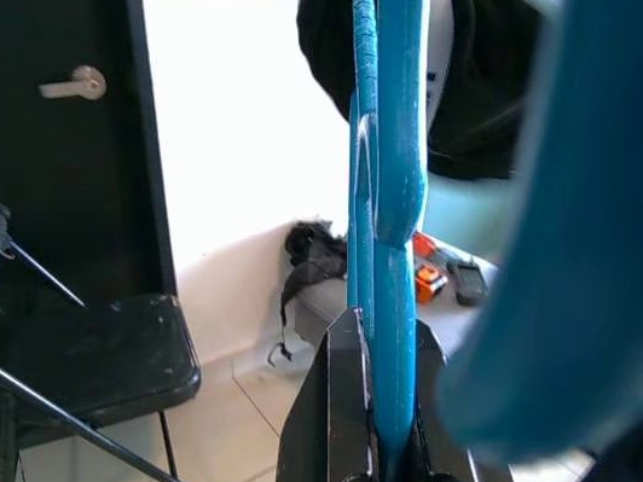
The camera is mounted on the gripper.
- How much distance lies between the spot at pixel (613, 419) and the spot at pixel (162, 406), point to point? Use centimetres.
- About 91.7 cm
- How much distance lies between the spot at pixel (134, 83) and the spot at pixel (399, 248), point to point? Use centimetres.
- About 104.0 cm
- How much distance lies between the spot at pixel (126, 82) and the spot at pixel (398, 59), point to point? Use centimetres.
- About 106.6 cm
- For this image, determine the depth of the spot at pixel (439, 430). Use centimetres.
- About 6.8 cm
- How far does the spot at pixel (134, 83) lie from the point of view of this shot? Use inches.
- About 38.7 in
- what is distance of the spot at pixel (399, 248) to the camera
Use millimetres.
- About 67 mm
